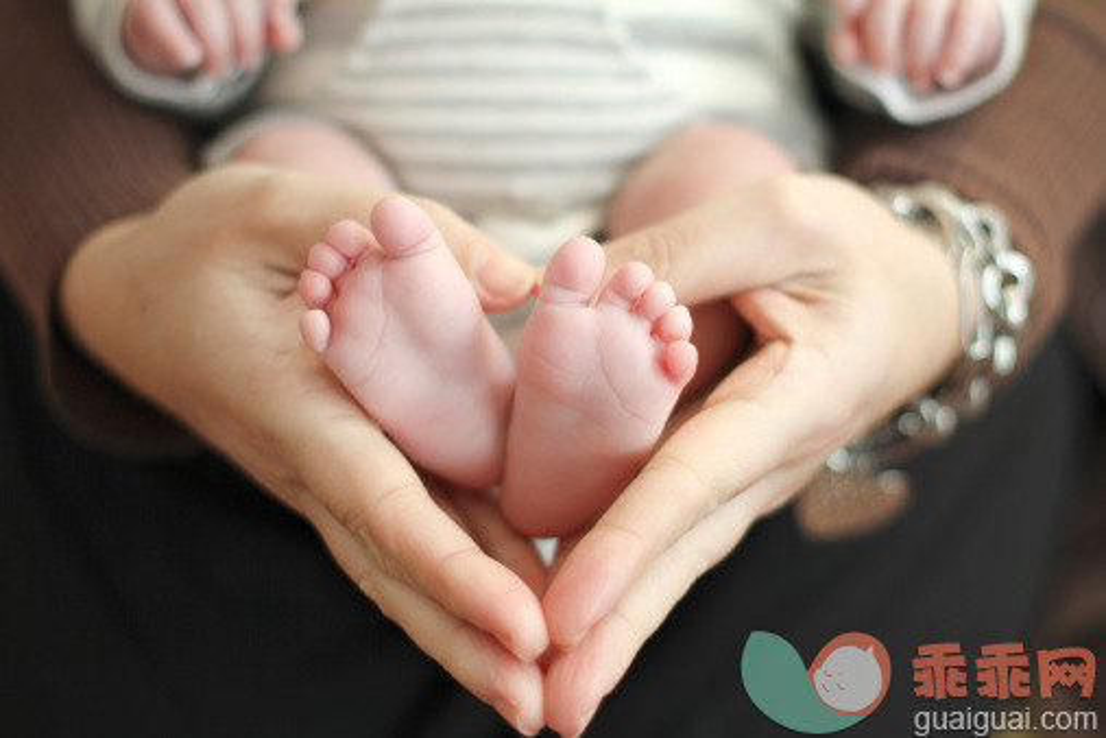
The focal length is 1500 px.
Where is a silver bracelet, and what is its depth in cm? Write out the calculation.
Pixel: (978, 328)
Edge pixels: (899, 487), (989, 206)
Apparent span = sqrt((989 - 899)^2 + (487 - 206)^2) = 295 px
Physical span: about 7.5 cm
Depth = focal length * physical span / apparent span = 1500 * 7.5 / 295 = 38.1 cm
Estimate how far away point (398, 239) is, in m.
0.284
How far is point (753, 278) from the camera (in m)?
0.320
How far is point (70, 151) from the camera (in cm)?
40.6
